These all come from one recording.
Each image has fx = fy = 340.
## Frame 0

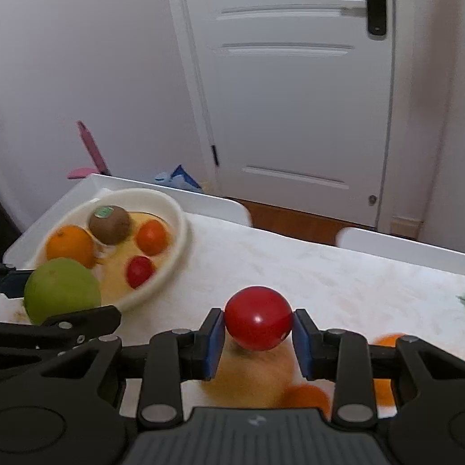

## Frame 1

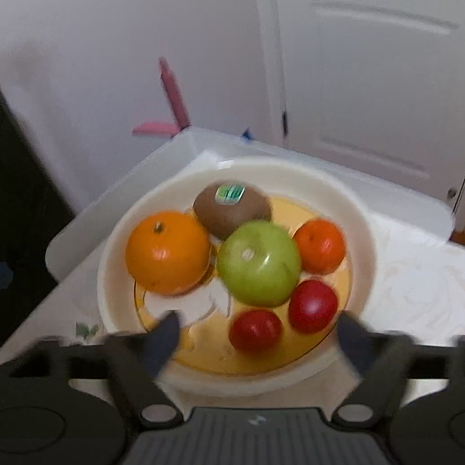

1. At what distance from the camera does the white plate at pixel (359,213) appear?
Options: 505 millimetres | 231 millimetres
231 millimetres
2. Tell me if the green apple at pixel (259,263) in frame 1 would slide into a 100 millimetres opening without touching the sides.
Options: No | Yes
Yes
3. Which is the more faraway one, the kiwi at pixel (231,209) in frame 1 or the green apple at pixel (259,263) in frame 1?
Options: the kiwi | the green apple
the kiwi
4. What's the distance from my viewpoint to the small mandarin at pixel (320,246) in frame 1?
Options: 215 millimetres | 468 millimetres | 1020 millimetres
215 millimetres
